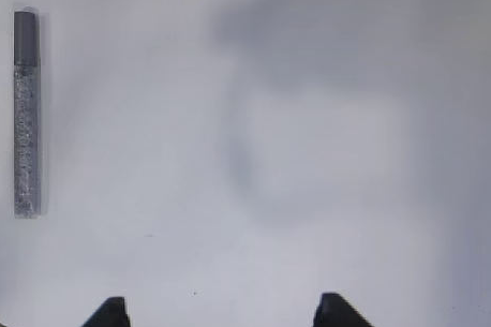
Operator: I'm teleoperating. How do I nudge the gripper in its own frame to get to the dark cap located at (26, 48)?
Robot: 4.6 in left, 0.9 in up, 9.7 in forward
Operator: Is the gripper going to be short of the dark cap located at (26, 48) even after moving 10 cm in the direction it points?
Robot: yes
